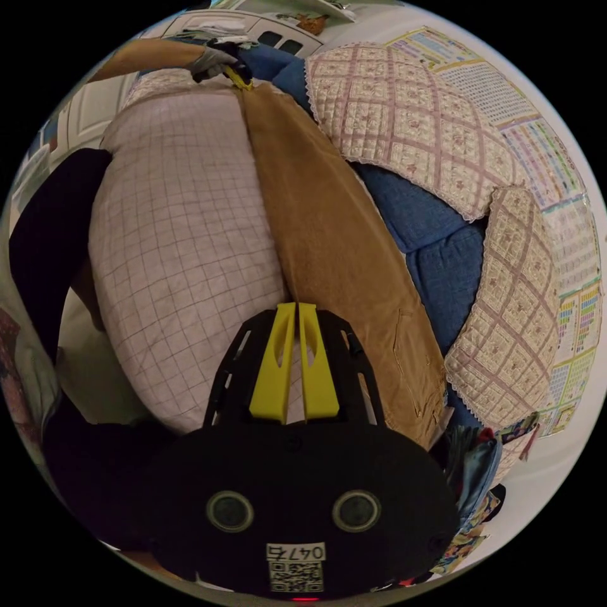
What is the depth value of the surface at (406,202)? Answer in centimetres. It's about 42.7 cm away.
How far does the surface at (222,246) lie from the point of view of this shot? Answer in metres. 0.189 m from the camera.
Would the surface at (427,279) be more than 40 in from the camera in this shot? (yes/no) No
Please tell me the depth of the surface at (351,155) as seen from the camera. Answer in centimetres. Close to 42.6 cm.
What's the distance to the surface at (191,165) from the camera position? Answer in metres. Its depth is about 0.177 m.
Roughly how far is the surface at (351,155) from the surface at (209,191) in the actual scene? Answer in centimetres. approx 48.8 cm
